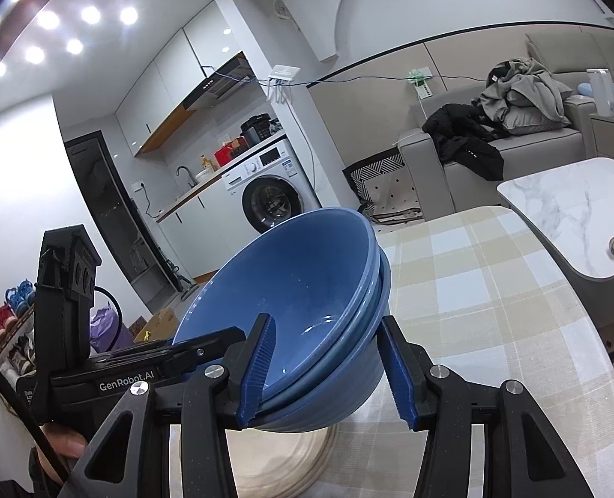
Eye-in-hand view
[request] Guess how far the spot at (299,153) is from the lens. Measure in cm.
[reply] 183.7
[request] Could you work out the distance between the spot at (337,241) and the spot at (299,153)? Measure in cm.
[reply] 178.4
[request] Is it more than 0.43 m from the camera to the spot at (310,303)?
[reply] Nope.
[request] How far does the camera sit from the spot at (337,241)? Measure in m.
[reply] 0.196
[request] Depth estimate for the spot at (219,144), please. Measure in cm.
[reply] 263.6
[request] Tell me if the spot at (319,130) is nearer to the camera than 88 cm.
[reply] Nope.
